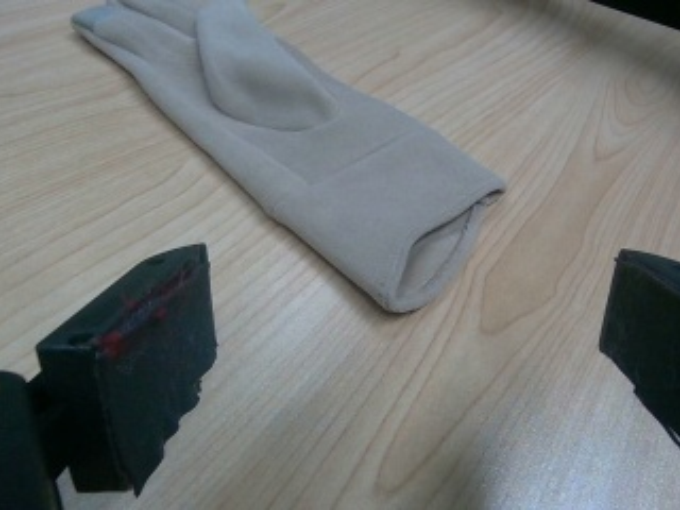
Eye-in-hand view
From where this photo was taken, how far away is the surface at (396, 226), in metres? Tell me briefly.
The range from the camera to the surface at (396, 226) is 0.171 metres.
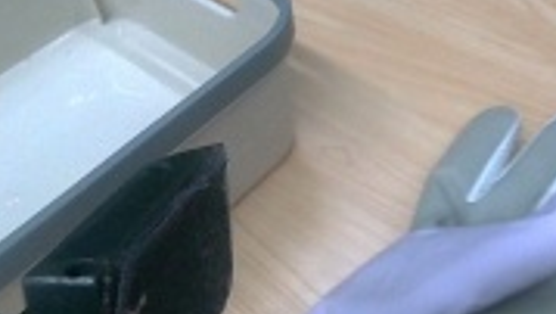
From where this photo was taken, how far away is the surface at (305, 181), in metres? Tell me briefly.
The range from the camera to the surface at (305, 181) is 0.348 metres.
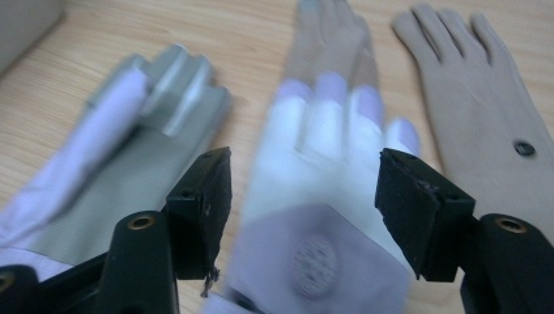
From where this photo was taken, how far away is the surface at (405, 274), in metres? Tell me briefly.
The range from the camera to the surface at (405, 274) is 0.154 metres.
